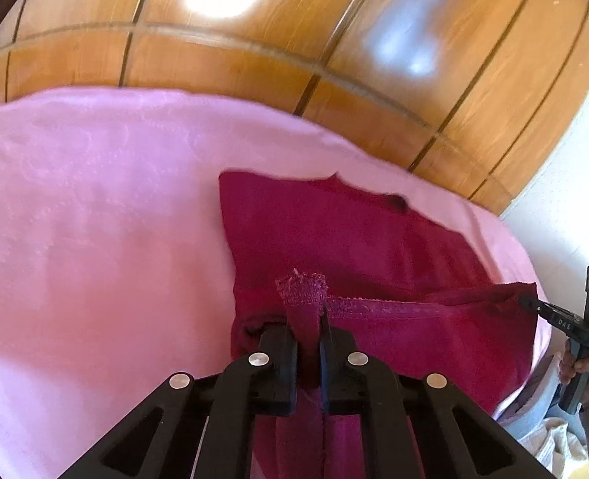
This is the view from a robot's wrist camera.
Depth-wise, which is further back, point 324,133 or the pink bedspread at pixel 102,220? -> Point 324,133 is more distant.
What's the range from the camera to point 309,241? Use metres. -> Approximately 0.183 metres.
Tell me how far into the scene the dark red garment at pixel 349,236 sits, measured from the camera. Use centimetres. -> Looks like 20.1 centimetres.
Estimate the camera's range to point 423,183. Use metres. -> Point 423,183 sits about 0.583 metres away.
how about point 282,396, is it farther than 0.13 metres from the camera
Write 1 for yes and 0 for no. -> 0
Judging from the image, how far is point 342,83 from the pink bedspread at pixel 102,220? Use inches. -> The distance is about 19.4 inches.
